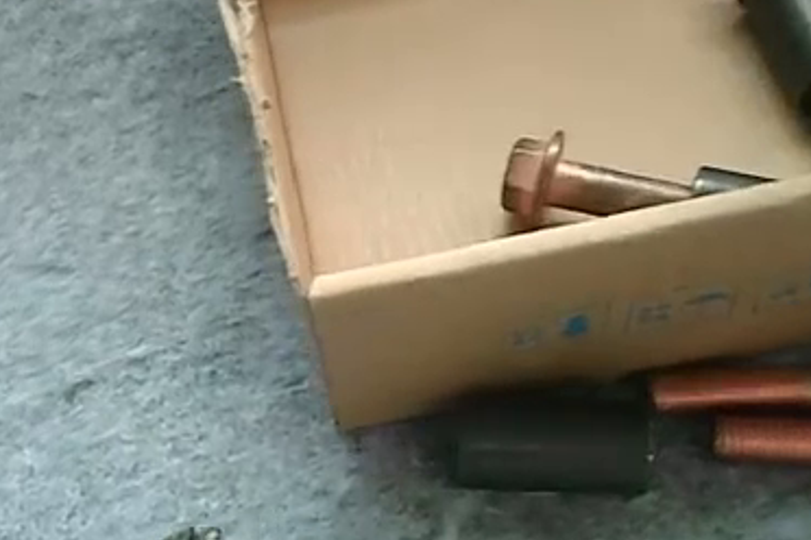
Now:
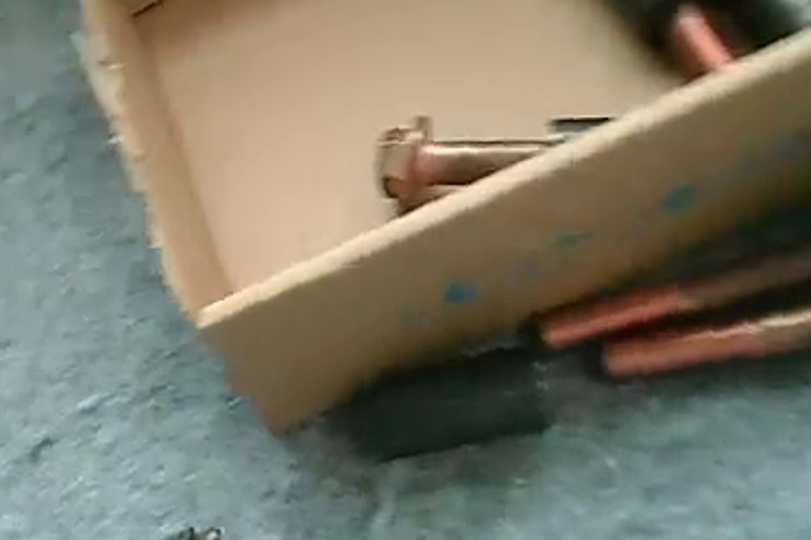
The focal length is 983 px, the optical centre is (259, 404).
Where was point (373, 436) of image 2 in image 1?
[447, 459]
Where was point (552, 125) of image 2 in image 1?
[700, 171]
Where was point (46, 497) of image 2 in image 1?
[75, 440]
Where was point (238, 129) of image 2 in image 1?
[360, 102]
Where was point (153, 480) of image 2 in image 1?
[195, 449]
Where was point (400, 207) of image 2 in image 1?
[517, 223]
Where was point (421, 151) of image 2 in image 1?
[554, 167]
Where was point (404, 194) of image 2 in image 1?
[525, 210]
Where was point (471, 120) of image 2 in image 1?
[610, 149]
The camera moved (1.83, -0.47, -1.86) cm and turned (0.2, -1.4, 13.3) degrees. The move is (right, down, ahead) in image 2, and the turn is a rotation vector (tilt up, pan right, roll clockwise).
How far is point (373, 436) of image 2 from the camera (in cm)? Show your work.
In image 1: (447, 459)
Lens distortion: small
Corrected for the turn = (447, 459) rotated by (-0.2, 1.4, -13.3) degrees = (480, 415)
Parallax in x = 480 - 373 = 107 px
Pixels from centre = 480 - 259 = 221 px
Depth = (focal length * move right - pixels from centre * move ahead) / parallax = (983 * 1.83 - 221 * (-1.86)) / 107 = (1798.89 - (-411.06)) / 107 = 2209.95 / 107 = 20.7 cm
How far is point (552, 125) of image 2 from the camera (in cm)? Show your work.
In image 1: (700, 171)
Lens distortion: small
Corrected for the turn = (700, 171) rotated by (-0.2, 1.4, -13.3) degrees = (662, 73)
Parallax in x = 662 - 552 = 110 px
Pixels from centre = 662 - 259 = 403 px
Depth = (focal length * move right - pixels from centre * move ahead) / parallax = (983 * 1.83 - 403 * (-1.86)) / 110 = (1798.89 - (-749.58)) / 110 = 2548.47 / 110 = 23.2 cm
